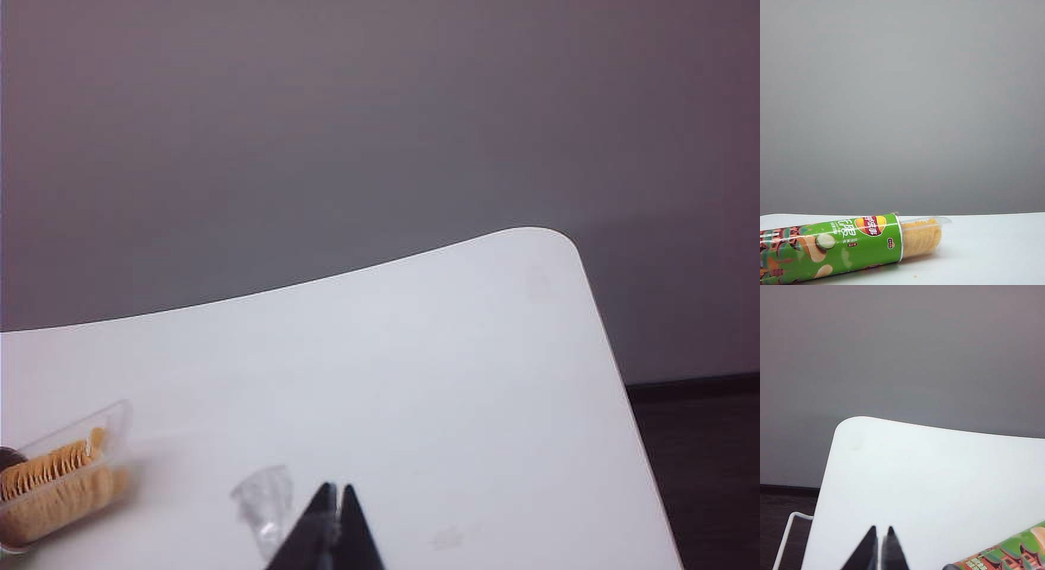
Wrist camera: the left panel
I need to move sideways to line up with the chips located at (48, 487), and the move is 20 cm to the left.
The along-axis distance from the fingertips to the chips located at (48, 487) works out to 15 cm.
